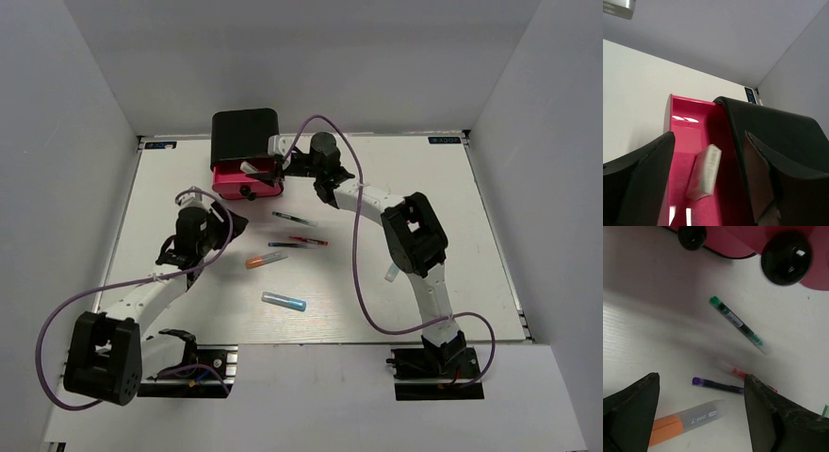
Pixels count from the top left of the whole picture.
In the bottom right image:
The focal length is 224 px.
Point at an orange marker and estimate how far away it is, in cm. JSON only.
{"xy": [685, 420], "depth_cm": 25.1}
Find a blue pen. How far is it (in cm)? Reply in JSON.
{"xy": [716, 384], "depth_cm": 28.9}
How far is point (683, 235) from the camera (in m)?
0.22
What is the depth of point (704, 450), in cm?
28.3
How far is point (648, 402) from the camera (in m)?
0.13
